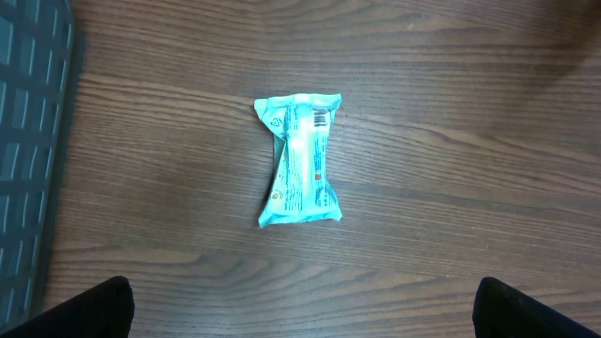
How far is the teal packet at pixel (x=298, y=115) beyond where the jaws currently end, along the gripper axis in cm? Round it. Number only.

23

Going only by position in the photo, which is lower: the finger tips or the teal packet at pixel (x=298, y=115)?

the finger tips

